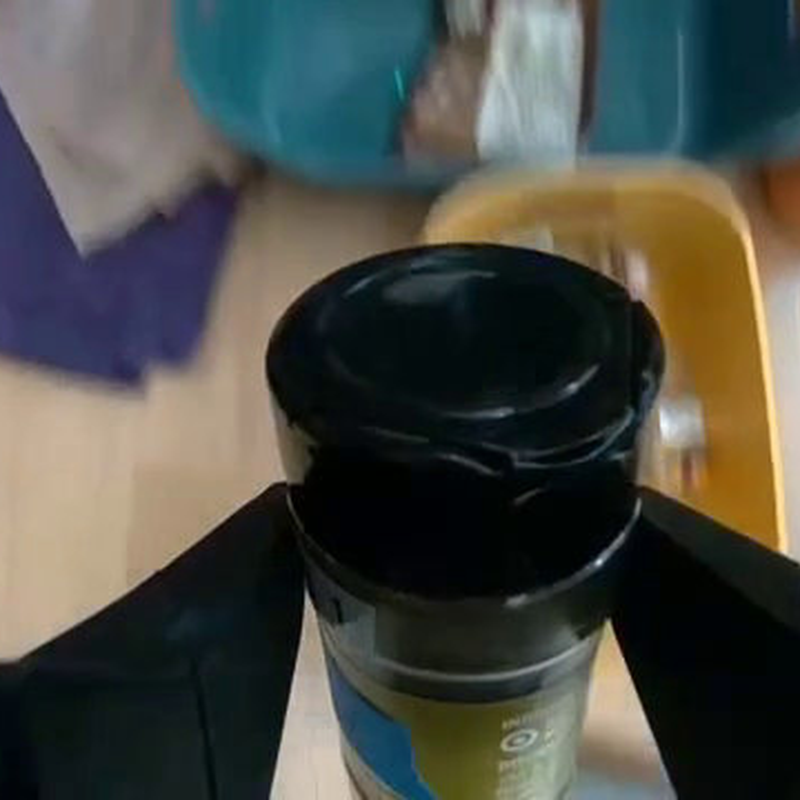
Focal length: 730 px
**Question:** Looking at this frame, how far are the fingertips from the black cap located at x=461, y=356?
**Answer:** 3.7 cm

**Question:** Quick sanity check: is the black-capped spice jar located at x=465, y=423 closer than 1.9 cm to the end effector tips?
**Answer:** no

